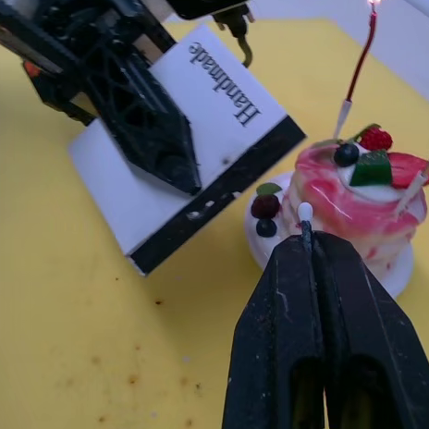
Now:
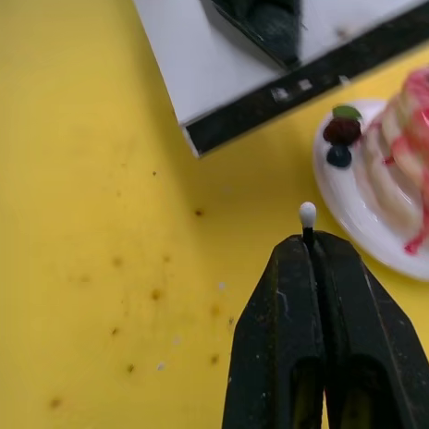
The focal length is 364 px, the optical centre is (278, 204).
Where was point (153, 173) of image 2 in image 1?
[116, 279]
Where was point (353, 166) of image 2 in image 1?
[278, 233]
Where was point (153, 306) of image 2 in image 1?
[131, 390]
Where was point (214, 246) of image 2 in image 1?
[175, 327]
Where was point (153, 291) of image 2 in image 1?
[130, 377]
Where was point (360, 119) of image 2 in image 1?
[277, 192]
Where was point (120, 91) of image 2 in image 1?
[79, 219]
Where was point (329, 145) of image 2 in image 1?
[257, 220]
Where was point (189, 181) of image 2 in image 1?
[146, 279]
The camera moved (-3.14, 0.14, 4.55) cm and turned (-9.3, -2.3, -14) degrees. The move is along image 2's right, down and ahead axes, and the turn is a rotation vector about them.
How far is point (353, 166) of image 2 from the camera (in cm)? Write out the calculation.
Match in image 1: (278, 233)
Lens distortion: small
With the camera's turn undone = (278, 233) rotated by (9.3, 2.3, 14) degrees = (293, 175)
Disparity in x = 293 - 353 = -60 px
Pixels from centre = 293 - 278 = 15 px
Depth = (focal length * move right - pixels from centre * move ahead) / disparity = (364 * (-3.14) - 15 * 4.55) / (-60) = (-1142.96 - 68.25) / (-60) = -1211.21 / (-60) = 20.2 cm
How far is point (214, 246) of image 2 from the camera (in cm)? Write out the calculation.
Match in image 1: (175, 327)
Lens distortion: small
With the camera's turn undone = (175, 327) rotated by (9.3, 2.3, 14) degrees = (175, 239)
Disparity in x = 175 - 214 = -39 px
Pixels from centre = 175 - 278 = -103 px
Depth = (focal length * move right - pixels from centre * move ahead) / disparity = (364 * (-3.14) - (-103) * 4.55) / (-39) = (-1142.96 - (-468.65)) / (-39) = -674.31 / (-39) = 17.3 cm
